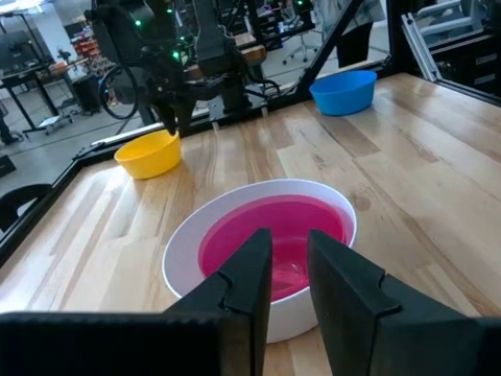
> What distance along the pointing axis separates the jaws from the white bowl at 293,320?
approximately 0.086 m
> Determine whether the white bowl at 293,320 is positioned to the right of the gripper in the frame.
yes
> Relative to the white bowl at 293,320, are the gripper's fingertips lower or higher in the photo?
higher
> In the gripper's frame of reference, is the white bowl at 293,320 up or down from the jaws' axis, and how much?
down by 0.102 m
